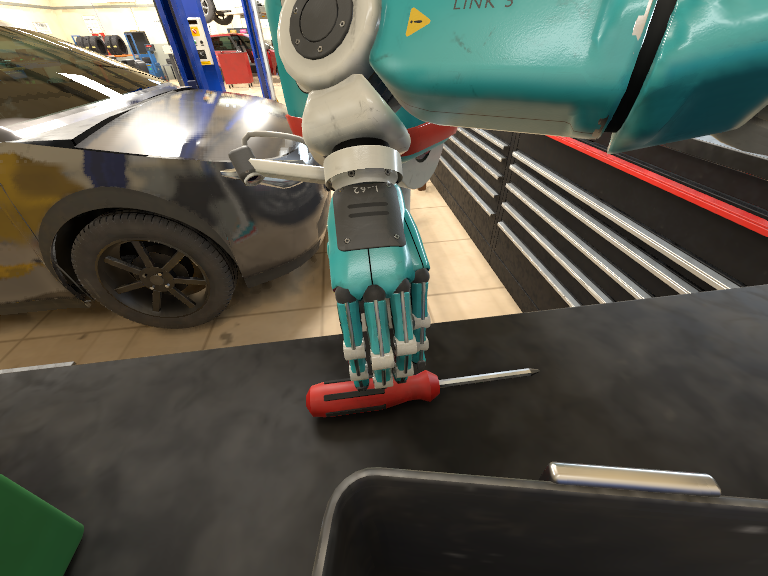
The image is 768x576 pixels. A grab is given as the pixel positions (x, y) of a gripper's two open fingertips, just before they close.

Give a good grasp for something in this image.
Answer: [[481, 371], [494, 400]]

